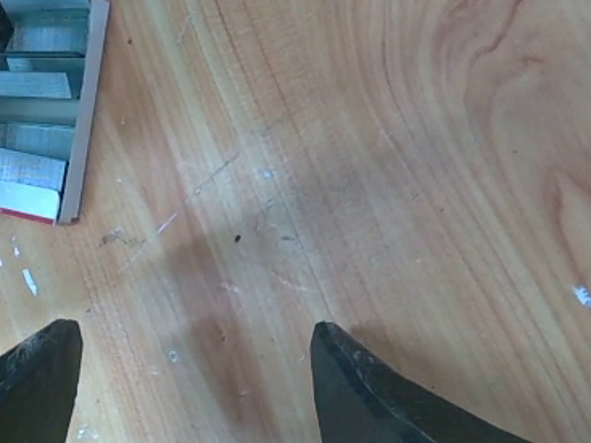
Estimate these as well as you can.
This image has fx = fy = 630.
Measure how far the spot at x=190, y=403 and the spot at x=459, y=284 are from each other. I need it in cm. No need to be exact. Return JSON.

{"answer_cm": 8}

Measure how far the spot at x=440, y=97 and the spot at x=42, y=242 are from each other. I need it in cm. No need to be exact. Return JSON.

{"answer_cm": 12}

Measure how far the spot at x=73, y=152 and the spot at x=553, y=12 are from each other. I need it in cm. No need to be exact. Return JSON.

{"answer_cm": 13}

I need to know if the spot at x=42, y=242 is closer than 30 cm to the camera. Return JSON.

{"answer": true}

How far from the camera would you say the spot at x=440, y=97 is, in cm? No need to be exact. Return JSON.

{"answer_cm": 15}

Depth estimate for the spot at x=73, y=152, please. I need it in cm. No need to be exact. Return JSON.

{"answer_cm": 18}

